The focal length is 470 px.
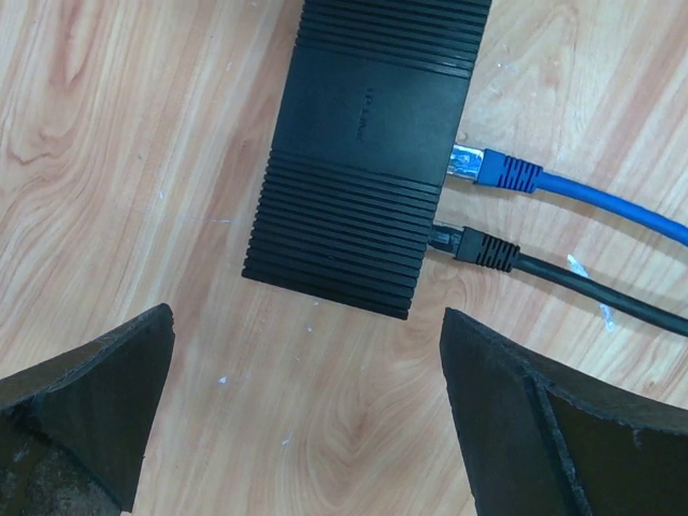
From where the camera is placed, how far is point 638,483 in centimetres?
6.4

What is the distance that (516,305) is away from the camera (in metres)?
0.195

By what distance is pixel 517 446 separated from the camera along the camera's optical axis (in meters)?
0.097

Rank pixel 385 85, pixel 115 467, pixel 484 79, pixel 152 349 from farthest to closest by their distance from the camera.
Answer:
pixel 484 79 > pixel 385 85 > pixel 152 349 > pixel 115 467

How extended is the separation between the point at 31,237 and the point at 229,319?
0.106 meters

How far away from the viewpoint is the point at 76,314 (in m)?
0.213

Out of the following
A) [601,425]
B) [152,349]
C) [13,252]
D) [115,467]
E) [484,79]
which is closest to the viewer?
[601,425]

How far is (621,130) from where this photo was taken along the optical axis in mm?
187

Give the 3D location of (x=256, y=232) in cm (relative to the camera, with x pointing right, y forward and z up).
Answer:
(-3.4, 17.5, 1.0)

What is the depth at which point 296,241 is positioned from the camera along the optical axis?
0.174m

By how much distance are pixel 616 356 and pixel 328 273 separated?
4.78 inches

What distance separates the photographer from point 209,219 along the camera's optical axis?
204 millimetres

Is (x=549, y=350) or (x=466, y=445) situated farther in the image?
(x=549, y=350)

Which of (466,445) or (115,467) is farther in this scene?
(466,445)

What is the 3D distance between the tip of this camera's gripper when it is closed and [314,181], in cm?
5.3

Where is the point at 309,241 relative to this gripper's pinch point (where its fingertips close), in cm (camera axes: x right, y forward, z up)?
(-0.1, 2.6, 2.5)

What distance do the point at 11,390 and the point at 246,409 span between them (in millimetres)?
141

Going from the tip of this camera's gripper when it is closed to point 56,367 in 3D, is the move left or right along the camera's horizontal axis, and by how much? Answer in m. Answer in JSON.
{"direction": "left", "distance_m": 0.045}

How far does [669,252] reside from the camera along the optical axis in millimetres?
189

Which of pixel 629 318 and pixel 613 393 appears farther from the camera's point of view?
pixel 629 318

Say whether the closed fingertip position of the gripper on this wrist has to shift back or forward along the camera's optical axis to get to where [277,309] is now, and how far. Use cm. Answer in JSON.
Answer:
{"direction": "forward", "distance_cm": 5.5}

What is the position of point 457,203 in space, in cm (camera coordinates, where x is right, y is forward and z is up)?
(4.6, 19.5, 2.2)

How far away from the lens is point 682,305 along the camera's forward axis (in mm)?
190

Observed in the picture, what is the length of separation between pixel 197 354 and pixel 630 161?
19.7 cm

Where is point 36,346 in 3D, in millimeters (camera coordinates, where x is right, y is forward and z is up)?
(-152, 216, -44)

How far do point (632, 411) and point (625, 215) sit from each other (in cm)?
12.4

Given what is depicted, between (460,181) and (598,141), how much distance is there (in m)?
0.054
